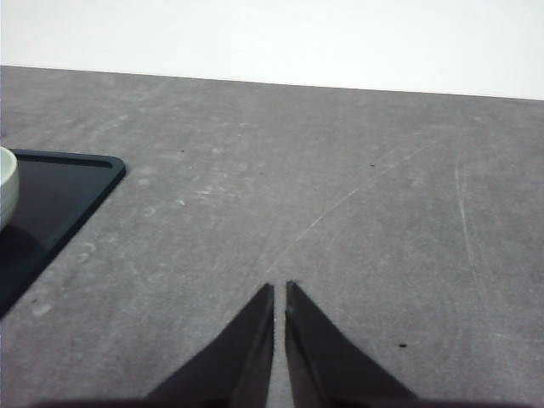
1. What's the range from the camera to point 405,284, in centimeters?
29.2
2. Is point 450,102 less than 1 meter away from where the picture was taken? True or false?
True
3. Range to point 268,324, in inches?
3.8
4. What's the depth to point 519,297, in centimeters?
28.6
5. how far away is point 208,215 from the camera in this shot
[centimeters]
35.6
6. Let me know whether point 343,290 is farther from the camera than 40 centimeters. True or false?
False
